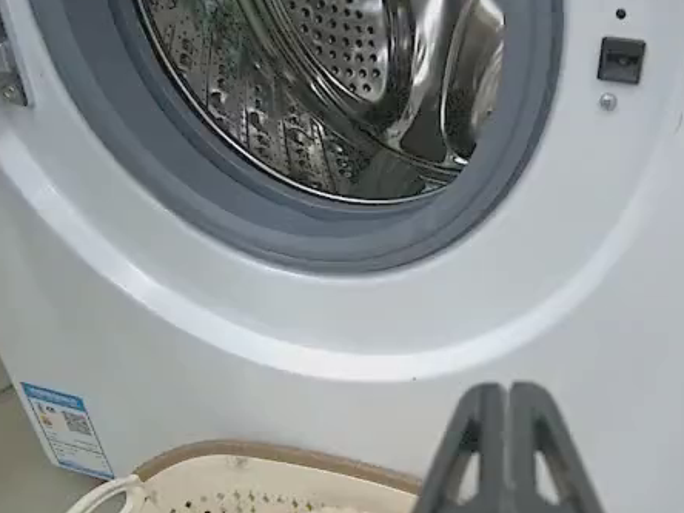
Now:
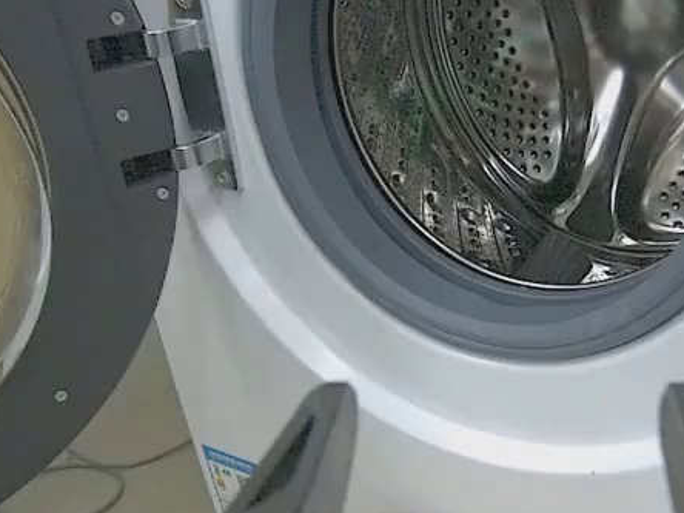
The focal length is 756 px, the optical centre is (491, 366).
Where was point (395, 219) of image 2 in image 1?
[207, 137]
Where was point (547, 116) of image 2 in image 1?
[373, 33]
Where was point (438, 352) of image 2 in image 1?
[256, 268]
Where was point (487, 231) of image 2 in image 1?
[317, 152]
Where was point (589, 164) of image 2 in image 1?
[417, 83]
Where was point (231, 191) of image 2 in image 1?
[22, 107]
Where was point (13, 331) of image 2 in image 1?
out of view
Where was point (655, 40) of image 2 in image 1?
out of view
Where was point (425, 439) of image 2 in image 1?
[251, 358]
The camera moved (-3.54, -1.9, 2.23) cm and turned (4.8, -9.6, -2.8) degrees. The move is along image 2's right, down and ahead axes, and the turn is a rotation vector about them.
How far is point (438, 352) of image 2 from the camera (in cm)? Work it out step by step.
Same point in image 1: (256, 268)
Lens distortion: small
With the camera's turn undone = (256, 268) rotated by (-4.8, 9.6, 2.8) degrees = (394, 327)
Disparity in x = 394 - 438 = -44 px
Pixels from centre = 394 - 491 = -97 px
Depth = (focal length * move right - pixels from centre * move ahead) / disparity = (756 * (-3.54) - (-97) * 2.23) / (-44) = (-2676.24 - (-216.31)) / (-44) = -2459.93 / (-44) = 55.9 cm
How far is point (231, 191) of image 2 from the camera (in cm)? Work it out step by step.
Same point in image 1: (22, 107)
Lens distortion: too large to triangulate
Depth: about 55.8 cm
